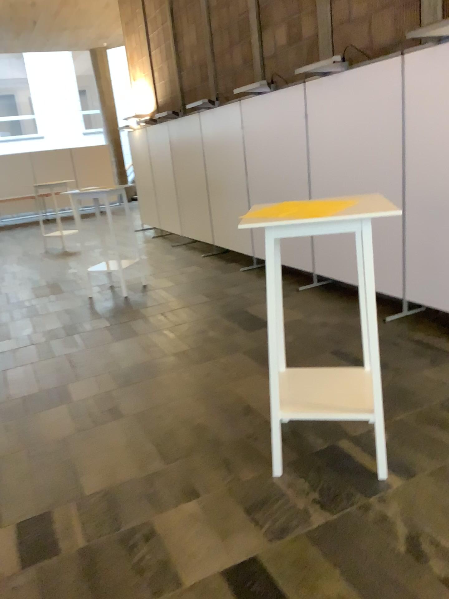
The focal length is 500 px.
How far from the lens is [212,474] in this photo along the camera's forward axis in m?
2.36

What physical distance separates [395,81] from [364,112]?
1.23ft

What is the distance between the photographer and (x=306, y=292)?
4.94 meters

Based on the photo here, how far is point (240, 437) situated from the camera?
2.63m

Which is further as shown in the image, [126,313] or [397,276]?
[126,313]

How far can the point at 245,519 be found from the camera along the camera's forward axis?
2.06m

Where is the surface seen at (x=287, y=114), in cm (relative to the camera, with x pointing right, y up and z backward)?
(61, 178, -488)

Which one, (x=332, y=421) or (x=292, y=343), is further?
(x=292, y=343)

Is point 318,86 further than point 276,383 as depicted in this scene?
Yes

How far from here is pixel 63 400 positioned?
3.26m

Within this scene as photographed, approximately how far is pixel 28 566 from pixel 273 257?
1.67m

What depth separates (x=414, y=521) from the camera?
1.94 metres

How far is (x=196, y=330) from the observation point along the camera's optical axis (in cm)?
427

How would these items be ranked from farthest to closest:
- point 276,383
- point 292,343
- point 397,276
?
1. point 397,276
2. point 292,343
3. point 276,383

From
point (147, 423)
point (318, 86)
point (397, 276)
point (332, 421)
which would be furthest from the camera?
point (318, 86)

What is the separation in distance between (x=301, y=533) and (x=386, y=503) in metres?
0.39

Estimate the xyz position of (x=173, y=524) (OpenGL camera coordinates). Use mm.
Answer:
(-217, -937, -2070)

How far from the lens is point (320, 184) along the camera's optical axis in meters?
4.61

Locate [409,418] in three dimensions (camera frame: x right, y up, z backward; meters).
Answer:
(0.96, -0.63, -2.61)

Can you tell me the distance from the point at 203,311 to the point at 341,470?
103 inches

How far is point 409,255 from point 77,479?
2.86m

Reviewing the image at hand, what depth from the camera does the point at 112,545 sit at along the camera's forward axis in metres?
1.99

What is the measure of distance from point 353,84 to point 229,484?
10.6 ft
